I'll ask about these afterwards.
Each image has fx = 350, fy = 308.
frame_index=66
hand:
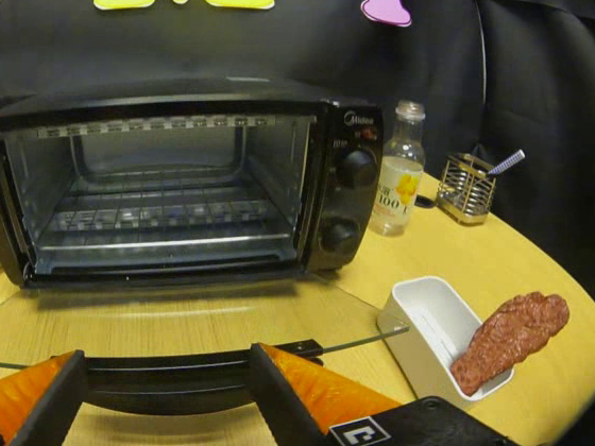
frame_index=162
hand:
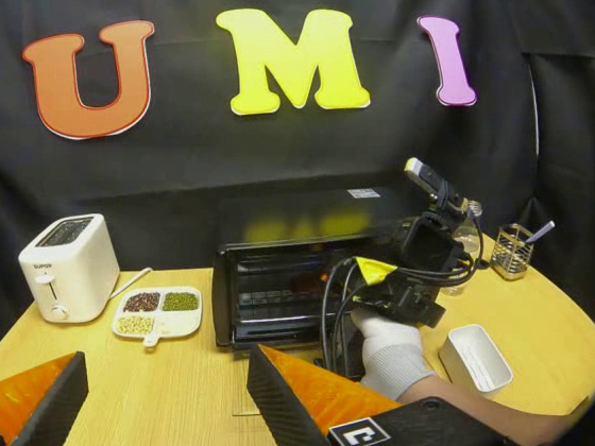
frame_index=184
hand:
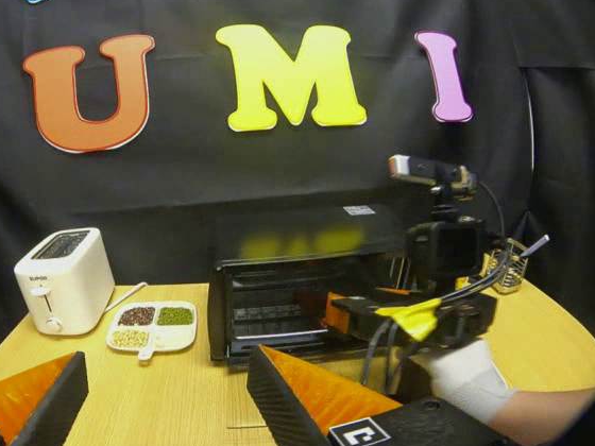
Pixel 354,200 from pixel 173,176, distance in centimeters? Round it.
approx 43 cm
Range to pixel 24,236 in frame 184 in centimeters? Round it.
61 cm.
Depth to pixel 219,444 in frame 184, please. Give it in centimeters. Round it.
The depth is 31 cm.
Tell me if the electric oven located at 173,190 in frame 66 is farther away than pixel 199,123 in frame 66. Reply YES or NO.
YES.
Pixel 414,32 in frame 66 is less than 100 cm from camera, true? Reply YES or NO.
YES.
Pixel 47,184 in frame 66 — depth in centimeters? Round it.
I'd say 26 cm.
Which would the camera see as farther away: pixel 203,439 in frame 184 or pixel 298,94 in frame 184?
I'd go with pixel 298,94 in frame 184.
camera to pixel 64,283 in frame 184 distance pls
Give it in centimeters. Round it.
Depth: 42 cm.
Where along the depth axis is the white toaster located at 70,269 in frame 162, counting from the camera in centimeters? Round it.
The depth is 43 cm.
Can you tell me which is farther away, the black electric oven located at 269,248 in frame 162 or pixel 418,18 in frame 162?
Pixel 418,18 in frame 162 is farther.
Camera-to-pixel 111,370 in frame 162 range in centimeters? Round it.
Maybe 39 cm.
